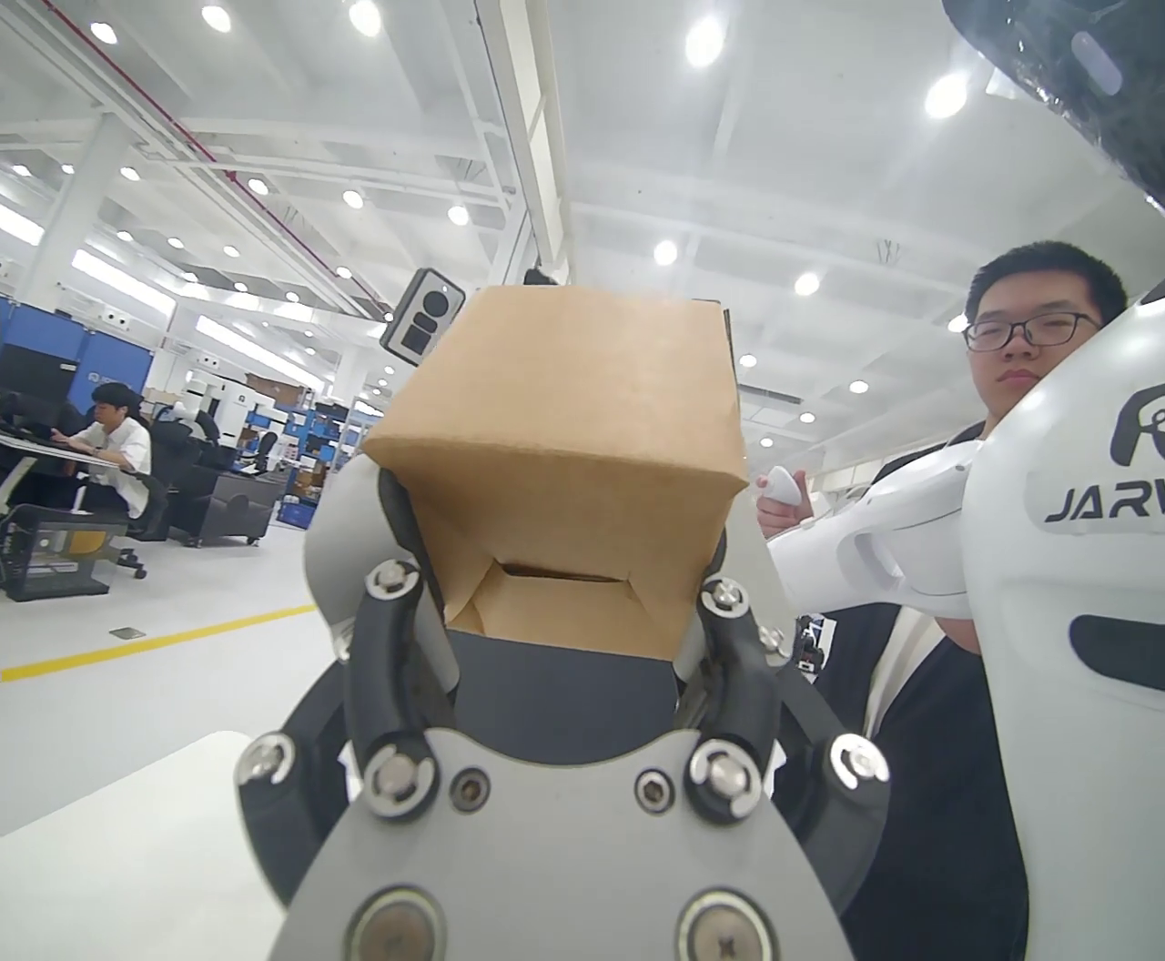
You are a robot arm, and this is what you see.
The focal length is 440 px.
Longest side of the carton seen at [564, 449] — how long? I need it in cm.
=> Around 10.9 centimetres.
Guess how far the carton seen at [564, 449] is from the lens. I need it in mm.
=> Around 85 millimetres.
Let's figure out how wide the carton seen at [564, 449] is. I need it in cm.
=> Around 7.7 centimetres.
